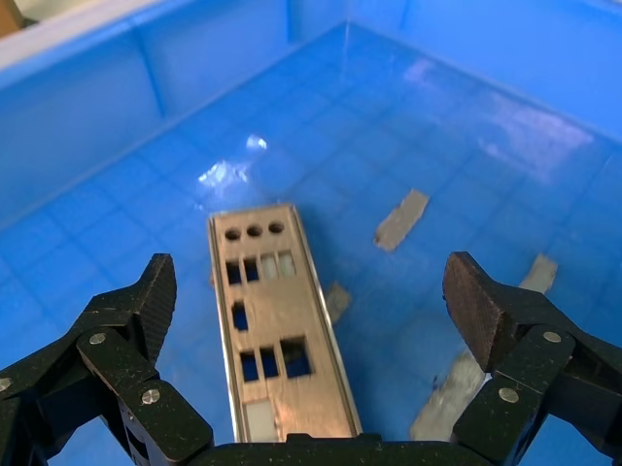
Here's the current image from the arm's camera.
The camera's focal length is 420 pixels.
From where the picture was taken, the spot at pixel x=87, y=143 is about 26 cm away.
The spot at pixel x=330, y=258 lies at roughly 24 cm from the camera.
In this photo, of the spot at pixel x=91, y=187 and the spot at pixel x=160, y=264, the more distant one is the spot at pixel x=91, y=187.
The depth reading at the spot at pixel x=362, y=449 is 7 cm.
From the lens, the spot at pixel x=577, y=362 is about 11 cm away.
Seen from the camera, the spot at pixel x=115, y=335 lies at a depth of 10 cm.
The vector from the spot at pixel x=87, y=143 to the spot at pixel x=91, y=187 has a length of 3 cm.
